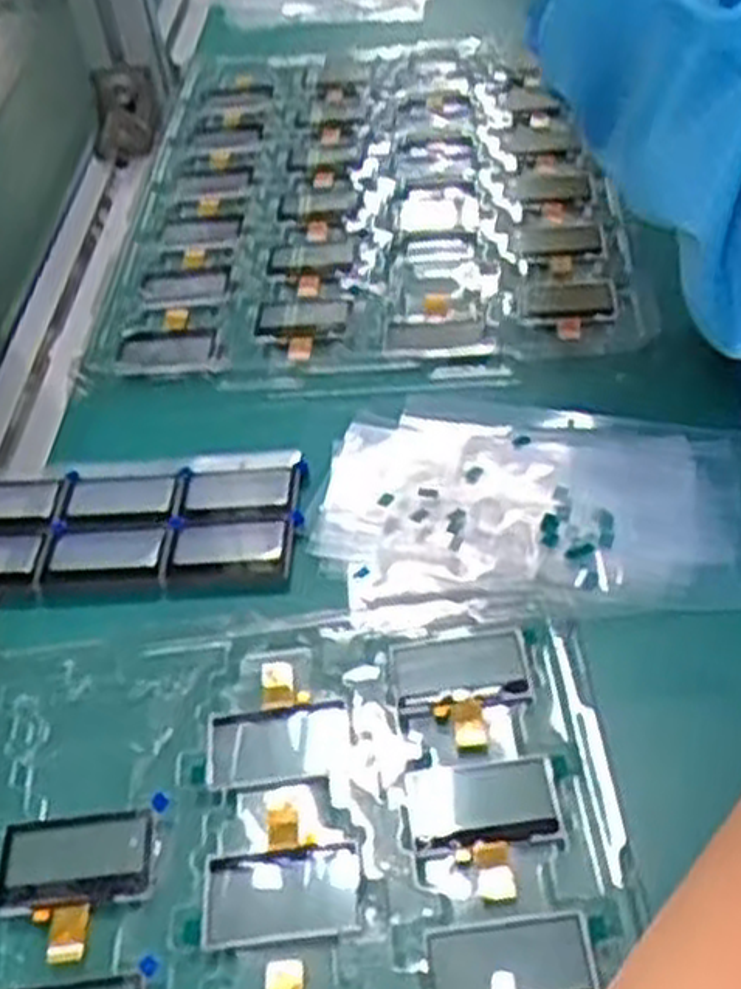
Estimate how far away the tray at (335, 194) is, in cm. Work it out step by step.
Opposite edges: (88, 344), (657, 325)
Physical span ≈ 31.2 cm
Apparent span = √((657 - 88)² + (344 - 325)²) = 569 px
Focal length ≈ 1190 px
Distance from the camera = focal length · physical span / apparent span = 1190 · 31.2 / 569 = 65.3 cm
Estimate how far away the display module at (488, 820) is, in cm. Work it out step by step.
Opposite edges: (405, 825), (561, 825)
Physical span ≈ 4.8 cm
Apparent span = 561 - 405 = 156 px
Distance from the camera = focal length · physical span / apparent span = 1190 · 4.8 / 156 = 36.6 cm
